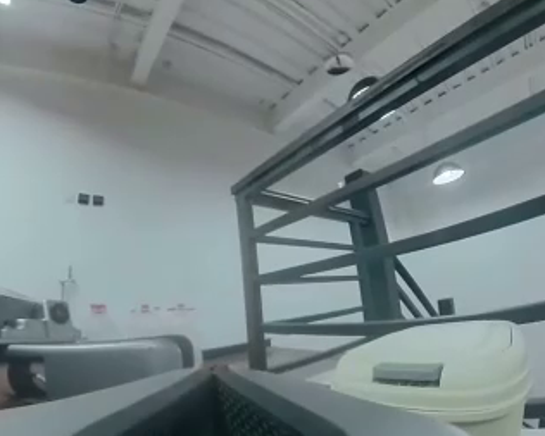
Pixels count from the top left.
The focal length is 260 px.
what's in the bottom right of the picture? a pale container with a lid
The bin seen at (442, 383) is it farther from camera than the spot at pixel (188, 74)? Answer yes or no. No
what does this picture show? a low, upward-looking view of a pale room with a dark barred railing, hanging ceiling lights, grey equipment and a light-coloured lidded container.
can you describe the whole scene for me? the camera looks up from a low angle at a room with pale walls and a high ceiling with exposed beams and hanging lamps. a dark railing with several horizontal bars runs along the right side, with a pale rounded container with a lid below it. on the left there's some grey equipment, and a dark edge or corner fills the bottom middle.
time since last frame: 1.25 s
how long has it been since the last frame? 1.25 s
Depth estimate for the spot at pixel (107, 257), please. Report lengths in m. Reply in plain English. The camera depth at the spot at pixel (107, 257) is 1.89 metres.
